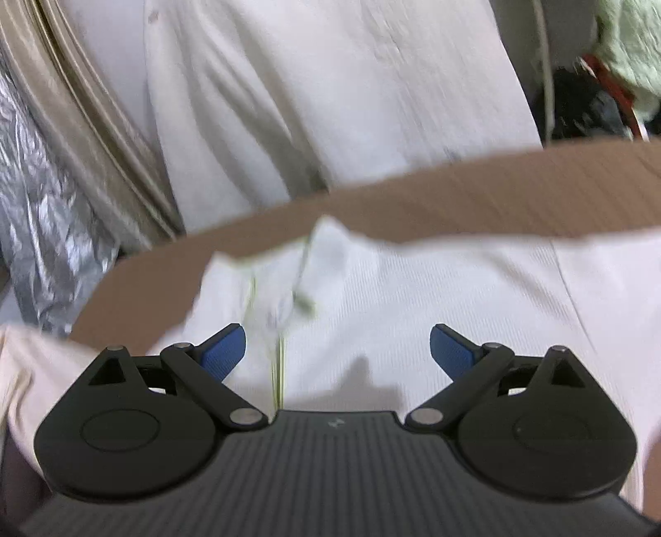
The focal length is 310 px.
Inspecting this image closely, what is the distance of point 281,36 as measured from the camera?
1.252 feet

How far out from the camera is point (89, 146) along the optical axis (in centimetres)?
64.6

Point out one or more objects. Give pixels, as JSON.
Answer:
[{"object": "white garment", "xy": [434, 296]}]

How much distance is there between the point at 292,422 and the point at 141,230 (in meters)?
1.004

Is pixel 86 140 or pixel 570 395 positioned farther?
pixel 86 140

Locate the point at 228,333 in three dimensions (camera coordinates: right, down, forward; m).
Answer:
(-0.045, 0.027, 0.125)

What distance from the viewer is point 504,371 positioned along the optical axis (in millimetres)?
81

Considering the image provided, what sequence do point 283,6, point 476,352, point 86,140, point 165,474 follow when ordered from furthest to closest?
point 86,140, point 283,6, point 476,352, point 165,474

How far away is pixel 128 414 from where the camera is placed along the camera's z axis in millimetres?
55

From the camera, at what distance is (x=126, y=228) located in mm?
804

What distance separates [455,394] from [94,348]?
22.57 inches

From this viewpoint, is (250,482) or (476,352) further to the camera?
(476,352)

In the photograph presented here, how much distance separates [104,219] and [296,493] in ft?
3.409

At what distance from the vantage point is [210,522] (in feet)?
0.113

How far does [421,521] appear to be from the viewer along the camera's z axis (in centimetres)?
3.7

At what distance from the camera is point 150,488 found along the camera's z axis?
38 millimetres

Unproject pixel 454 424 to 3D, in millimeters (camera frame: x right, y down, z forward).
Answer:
(28, 36, 63)
